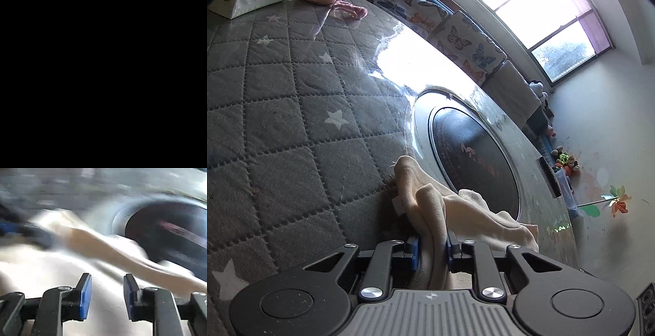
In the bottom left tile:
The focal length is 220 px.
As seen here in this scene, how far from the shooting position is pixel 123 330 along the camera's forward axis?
161mm

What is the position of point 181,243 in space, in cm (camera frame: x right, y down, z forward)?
(11.8, -1.0, 31.9)

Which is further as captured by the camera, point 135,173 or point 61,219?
point 135,173

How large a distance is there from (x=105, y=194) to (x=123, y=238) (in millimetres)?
154

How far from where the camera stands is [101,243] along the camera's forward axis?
0.261 m

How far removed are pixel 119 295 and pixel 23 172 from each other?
0.428 m

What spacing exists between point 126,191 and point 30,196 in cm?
19.1

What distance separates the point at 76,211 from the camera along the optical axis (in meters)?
0.366

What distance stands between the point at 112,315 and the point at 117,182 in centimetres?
35.8

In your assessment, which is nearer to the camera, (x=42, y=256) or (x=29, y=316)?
(x=29, y=316)

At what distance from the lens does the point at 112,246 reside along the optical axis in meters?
0.259

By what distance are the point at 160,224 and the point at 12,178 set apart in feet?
1.156

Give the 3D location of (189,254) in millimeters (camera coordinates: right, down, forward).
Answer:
(123, 5, 302)

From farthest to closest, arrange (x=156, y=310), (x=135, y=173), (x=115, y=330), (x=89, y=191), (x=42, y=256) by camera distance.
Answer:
(x=135, y=173), (x=89, y=191), (x=42, y=256), (x=115, y=330), (x=156, y=310)

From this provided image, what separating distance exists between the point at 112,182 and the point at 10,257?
323mm

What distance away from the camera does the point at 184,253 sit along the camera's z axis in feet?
0.995

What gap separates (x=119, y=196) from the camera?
423 millimetres

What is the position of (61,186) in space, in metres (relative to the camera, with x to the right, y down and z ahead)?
(-0.087, -0.134, 0.437)

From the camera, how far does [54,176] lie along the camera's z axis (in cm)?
47.9

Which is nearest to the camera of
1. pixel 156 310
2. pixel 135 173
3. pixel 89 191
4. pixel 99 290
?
pixel 156 310

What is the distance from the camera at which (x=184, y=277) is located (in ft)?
0.699

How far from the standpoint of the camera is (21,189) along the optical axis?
42.3 cm

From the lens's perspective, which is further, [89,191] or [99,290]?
[89,191]
